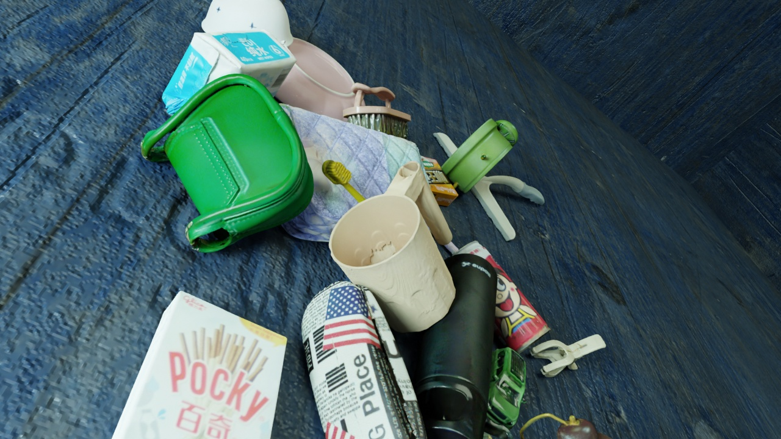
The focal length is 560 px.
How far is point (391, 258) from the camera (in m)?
0.47
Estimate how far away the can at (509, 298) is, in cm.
65.3
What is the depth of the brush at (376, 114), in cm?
73.8
